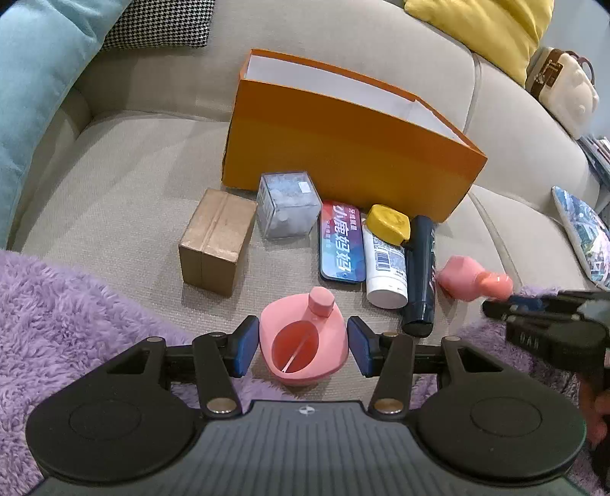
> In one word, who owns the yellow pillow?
Unknown
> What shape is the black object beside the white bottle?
Long and cylindrical
> Looking at this photo, what's the depth of the brown cardboard box at x=217, y=240 in inches?
7.0
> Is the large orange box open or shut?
The large orange box is open.
